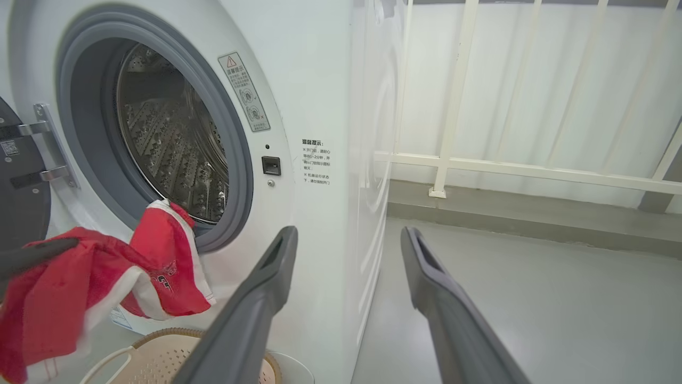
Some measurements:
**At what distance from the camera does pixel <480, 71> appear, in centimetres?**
That's 89.3cm.

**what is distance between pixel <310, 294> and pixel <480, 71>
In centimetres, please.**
Straight line: 94.2cm.

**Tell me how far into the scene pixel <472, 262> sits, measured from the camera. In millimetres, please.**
About 796mm.

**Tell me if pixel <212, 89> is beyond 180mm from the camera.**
Yes.

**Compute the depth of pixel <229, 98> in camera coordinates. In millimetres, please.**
Estimated at 272mm.

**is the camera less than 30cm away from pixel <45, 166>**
No.

